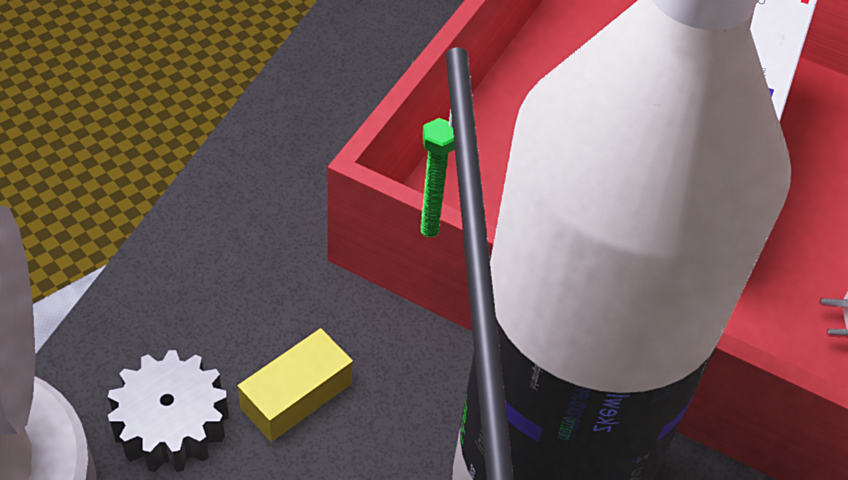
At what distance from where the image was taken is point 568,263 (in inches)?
14.49

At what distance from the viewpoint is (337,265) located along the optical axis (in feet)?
2.066

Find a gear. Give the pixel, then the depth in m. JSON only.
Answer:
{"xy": [168, 411], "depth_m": 0.547}

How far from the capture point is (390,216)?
1.887 ft

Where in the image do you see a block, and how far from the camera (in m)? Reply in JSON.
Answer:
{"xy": [295, 384], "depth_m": 0.559}

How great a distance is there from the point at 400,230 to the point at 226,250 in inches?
4.23

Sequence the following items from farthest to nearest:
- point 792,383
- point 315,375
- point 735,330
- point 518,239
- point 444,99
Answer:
point 444,99 > point 735,330 > point 315,375 > point 792,383 > point 518,239

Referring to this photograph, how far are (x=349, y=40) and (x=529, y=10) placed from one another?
0.115 m

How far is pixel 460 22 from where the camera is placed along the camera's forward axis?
643mm

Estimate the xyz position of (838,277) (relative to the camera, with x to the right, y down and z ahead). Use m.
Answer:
(0.224, 0.020, 0.643)

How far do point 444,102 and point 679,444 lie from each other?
0.749 feet

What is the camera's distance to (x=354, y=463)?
0.559 metres

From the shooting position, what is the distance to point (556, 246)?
14.46 inches

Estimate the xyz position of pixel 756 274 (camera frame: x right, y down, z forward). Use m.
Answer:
(0.179, 0.019, 0.641)

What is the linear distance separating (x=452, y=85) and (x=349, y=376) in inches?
12.87

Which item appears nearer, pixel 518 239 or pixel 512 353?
pixel 518 239

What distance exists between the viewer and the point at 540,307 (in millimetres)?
393

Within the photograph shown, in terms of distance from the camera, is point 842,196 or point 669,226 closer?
point 669,226

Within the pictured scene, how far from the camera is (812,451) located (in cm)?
54.0
